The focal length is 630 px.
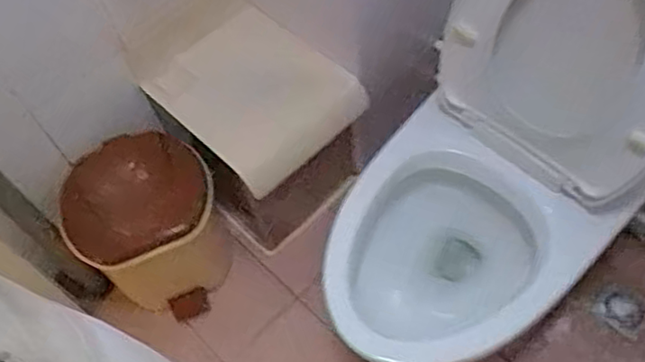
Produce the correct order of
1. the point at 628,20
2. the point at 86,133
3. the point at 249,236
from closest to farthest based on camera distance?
the point at 628,20
the point at 86,133
the point at 249,236

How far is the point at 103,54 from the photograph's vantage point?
3.597 feet

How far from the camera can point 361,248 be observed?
48.79 inches

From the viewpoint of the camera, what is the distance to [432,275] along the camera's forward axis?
121.3 centimetres

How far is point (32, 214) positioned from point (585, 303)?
109.1cm

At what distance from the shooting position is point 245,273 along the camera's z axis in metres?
1.34

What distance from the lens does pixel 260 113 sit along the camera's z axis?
1.20 m

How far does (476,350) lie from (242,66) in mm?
658

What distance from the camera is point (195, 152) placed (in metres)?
1.14

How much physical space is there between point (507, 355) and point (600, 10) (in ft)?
2.15

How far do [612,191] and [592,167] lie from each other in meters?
0.04

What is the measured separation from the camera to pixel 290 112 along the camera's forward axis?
1210 millimetres

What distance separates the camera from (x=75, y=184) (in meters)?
1.11

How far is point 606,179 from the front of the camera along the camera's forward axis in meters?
0.95

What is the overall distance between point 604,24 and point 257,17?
606 millimetres

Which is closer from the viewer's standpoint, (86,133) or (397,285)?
(86,133)

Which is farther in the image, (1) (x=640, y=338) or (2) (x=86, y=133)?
(1) (x=640, y=338)

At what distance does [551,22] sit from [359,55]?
49.4 cm

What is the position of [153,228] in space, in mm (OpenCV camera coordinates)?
(-289, 81, 1083)

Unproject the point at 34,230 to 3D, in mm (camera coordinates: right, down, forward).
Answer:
(-481, 84, 1059)

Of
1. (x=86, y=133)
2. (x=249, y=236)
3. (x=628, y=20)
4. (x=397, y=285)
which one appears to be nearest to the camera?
(x=628, y=20)

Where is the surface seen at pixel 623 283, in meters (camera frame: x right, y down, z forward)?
(0.649, 0.220, 1.366)

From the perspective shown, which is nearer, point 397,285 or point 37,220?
point 37,220
